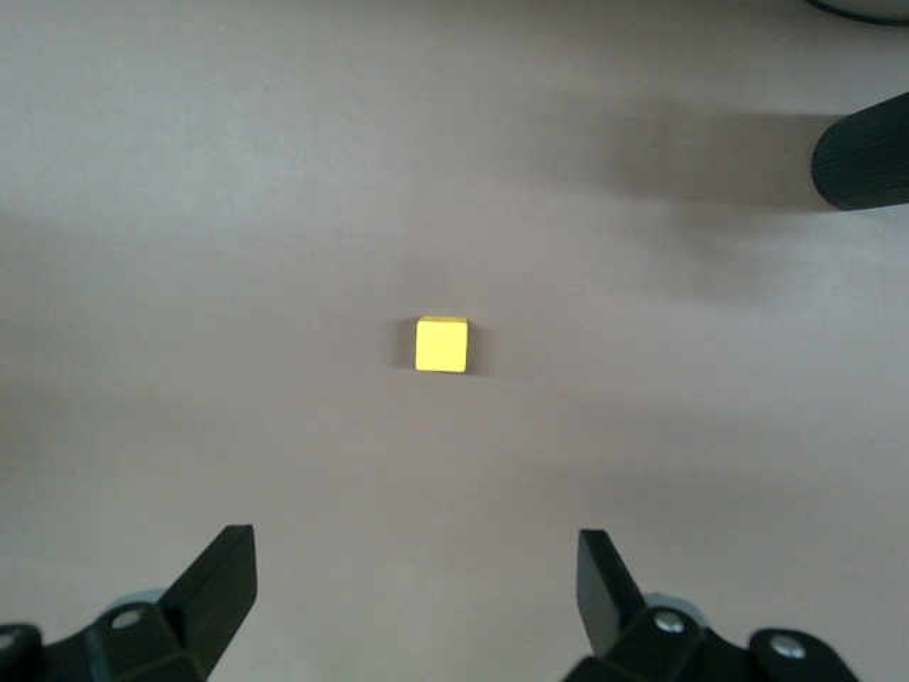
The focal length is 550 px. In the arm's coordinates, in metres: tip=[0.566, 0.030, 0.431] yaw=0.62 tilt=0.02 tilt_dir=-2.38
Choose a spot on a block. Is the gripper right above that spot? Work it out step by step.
Block: at (441, 345)
Where the gripper would land: (452, 357)
Gap right in the image ≈ -0.012 m
Gap up in the image ≈ 0.011 m
Image right, in the arm's axes = (cos(yaw), sin(yaw)) = (cos(0.62), sin(0.62)) = (0.814, 0.581)
Image up, in the arm's axes = (-sin(yaw), cos(yaw)) = (-0.581, 0.814)
Move = gap right × image right + gap up × image up = -0.012 × (0.814, 0.581) + 0.011 × (-0.581, 0.814) = (-0.016, 0.002) m
New position = tip + move = (0.566, 0.030) + (-0.016, 0.002) = (0.550, 0.032) m
Distance to move = √((-0.016)² + 0.002²) = 0.016 m
Lined up (within 0.02 m)? 0.016 < 0.02, so yes
